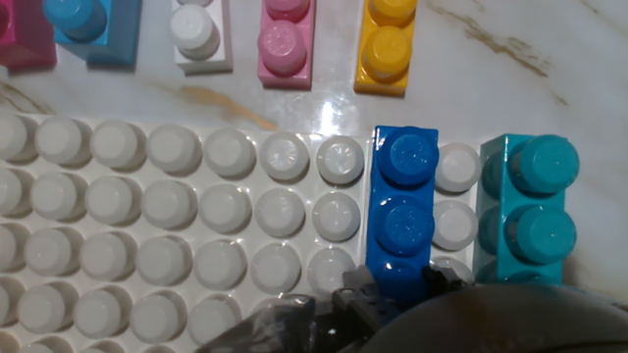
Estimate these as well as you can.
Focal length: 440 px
Can you estimate how far point (422,154) is from point (152,203)? (Unit: mm) Leave out the unit. 150
Compute the depth of point (422,154) in camera coordinates. (Unit: mm) Leave out the unit. 206
Could you tell me how far apart point (534,226) and point (232,35) really are? (Unit: mm) Leave out the unit. 212
Taking depth into account, what's the distance between point (201,200) and point (587,179)? (Unit: mm) Leave out the unit. 235
Estimate the distance from the camera to point (201,200). (Unit: mm) Leave out the unit. 250
As seen in the photo, which lies farther from the camera: point (534,226) or point (232,35)? point (232,35)
Checking: how far is point (587,179) from my camera right now? (Unit: mm) Leave out the unit. 277
